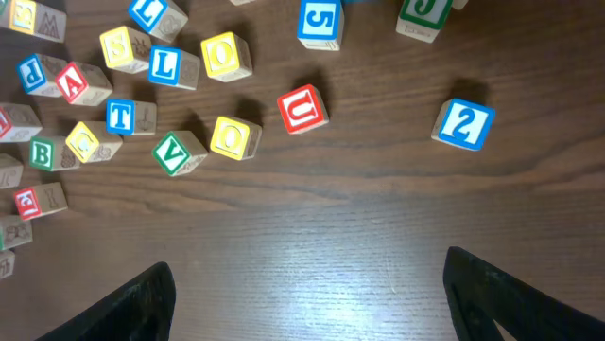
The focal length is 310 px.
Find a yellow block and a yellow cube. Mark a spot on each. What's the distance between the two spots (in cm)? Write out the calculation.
Yellow block: pixel (232, 132), depth ~ 25.2 cm
Yellow cube: pixel (225, 51), depth ~ 24.5 cm
Offset across the image ~ 6.4 cm
Depth offset = 25.2 - 24.5 = 0.7 cm
Distance = sqrt(offset across the image**2 + depth offset**2) = sqrt(6.4**2 + 0.7**2) = 6.4 cm
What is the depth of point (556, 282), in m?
0.23
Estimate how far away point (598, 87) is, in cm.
21.5
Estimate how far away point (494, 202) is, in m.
0.24
